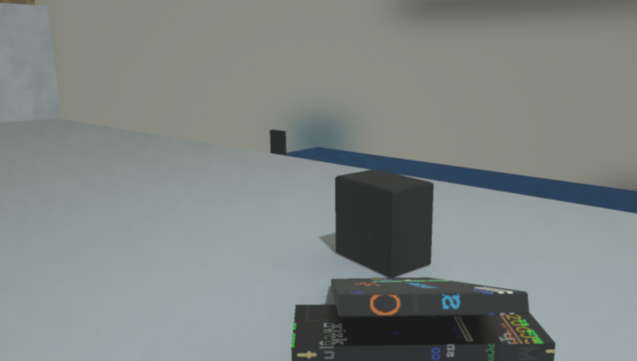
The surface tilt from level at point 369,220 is 90 deg.
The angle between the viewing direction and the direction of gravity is 77 deg.
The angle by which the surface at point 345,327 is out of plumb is 90 deg.
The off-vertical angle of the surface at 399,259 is 0 deg.
